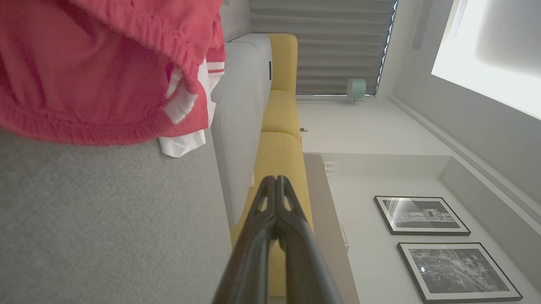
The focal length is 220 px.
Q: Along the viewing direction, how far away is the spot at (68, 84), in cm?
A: 9.4 cm
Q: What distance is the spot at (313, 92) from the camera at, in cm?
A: 392.6 cm
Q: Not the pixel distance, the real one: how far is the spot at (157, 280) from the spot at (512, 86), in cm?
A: 273.1 cm
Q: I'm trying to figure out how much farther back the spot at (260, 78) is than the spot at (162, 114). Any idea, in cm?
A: 124.1 cm
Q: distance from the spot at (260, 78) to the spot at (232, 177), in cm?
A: 81.2 cm
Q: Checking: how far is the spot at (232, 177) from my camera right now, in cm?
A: 74.7 cm
